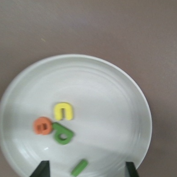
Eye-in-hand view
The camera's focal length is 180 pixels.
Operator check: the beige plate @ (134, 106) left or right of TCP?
right
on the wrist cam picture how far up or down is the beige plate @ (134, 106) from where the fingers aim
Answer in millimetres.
up: 51 mm
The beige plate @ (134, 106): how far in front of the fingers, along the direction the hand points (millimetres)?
75 mm
